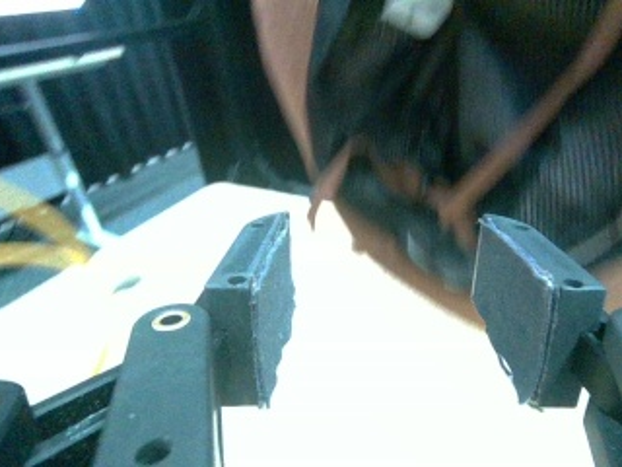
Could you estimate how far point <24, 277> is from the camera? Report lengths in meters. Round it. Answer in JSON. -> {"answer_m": 1.7}
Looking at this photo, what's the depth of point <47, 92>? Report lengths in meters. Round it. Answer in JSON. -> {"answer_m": 2.1}
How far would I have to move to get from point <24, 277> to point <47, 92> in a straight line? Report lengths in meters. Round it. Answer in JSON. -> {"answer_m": 0.9}
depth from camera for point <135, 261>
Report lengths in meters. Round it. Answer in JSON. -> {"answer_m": 0.5}
